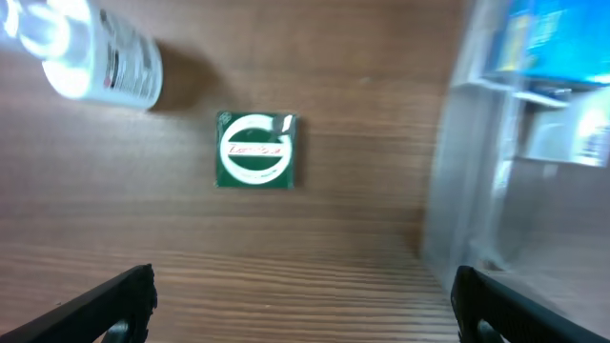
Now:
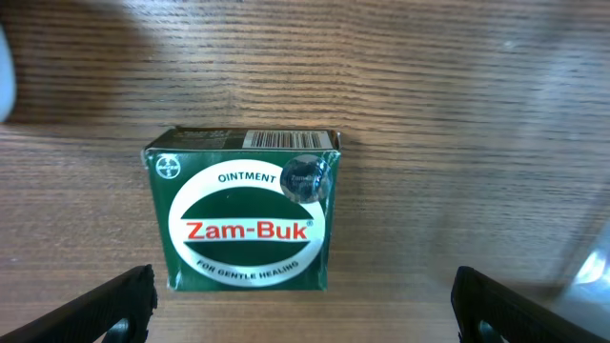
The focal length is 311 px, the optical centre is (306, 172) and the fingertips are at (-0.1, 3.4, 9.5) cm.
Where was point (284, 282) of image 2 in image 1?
[270, 181]
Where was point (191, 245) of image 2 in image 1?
[229, 156]
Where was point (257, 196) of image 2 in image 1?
[261, 132]
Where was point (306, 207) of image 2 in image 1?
[281, 137]
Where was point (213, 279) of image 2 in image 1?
[237, 178]
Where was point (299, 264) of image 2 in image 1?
[278, 170]
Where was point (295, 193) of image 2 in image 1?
[277, 131]
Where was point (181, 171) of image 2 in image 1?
[231, 119]
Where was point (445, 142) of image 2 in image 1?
[347, 121]
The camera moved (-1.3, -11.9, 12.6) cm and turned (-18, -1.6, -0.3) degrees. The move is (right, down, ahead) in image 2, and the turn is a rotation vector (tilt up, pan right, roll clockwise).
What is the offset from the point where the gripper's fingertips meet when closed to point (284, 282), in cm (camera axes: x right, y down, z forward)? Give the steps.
Match in image 1: (270, 181)
Lens distortion: small
Corrected for the turn = (270, 181) rotated by (18, 1.6, 0.3) degrees = (278, 81)
Shift in y = 81 - 282 = -201 px
Pixels from centre = 81 - 172 = -91 px
Depth = (focal length × move down - pixels from centre × move ahead) / shift = (311 × (-11.9) - (-91) × 12.6) / (-201) = (-3700.9 - (-1146.6)) / (-201) = -2554.3 / (-201) = 12.7 cm
Right of the camera = (x - centre x) × depth / focal length = (284 - 306) × 12.7 / 311 = -0.9 cm
Down from the camera = (y - centre y) × depth / focal length = (282 - 172) × 12.7 / 311 = 4.5 cm
From the fingertips = (right, down, depth) - fingertips = (-0.9, 4.5, 12.7) - (-0.1, 3.4, 9.5) = (-0.8, 1.1, 3.2) cm
Between the fingers? no
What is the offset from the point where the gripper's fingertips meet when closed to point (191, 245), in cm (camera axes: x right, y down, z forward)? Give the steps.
Match in image 1: (229, 156)
Lens distortion: small
Corrected for the turn = (229, 156) rotated by (18, 1.6, 0.3) degrees = (234, 53)
Shift in y = 53 - 245 = -192 px
Pixels from centre = 53 - 172 = -119 px
Depth = (focal length × move down - pixels from centre × move ahead) / shift = (311 × (-11.9) - (-119) × 12.6) / (-192) = (-3700.9 - (-1499.4)) / (-192) = -2201.5 / (-192) = 11.5 cm
Right of the camera = (x - centre x) × depth / focal length = (191 - 306) × 11.5 / 311 = -4.3 cm
Down from the camera = (y - centre y) × depth / focal length = (245 - 172) × 11.5 / 311 = 2.7 cm
From the fingertips = (right, down, depth) - fingertips = (-4.3, 2.7, 11.5) - (-0.1, 3.4, 9.5) = (-4.2, -0.7, 2.0) cm
Between the fingers? no
